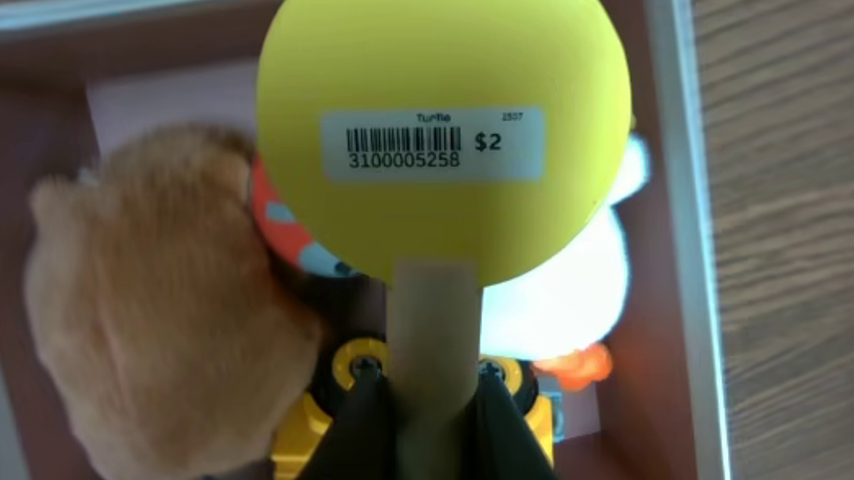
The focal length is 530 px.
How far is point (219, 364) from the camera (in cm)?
14.4
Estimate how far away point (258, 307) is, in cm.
15.3
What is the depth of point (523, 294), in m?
0.163
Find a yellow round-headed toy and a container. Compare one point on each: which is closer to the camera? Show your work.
Yellow round-headed toy: pixel (443, 92), depth ≈ 7.6 cm
Container: pixel (689, 157), depth ≈ 14.7 cm
Depths: 7.6 < 14.7
Closer to the camera: yellow round-headed toy
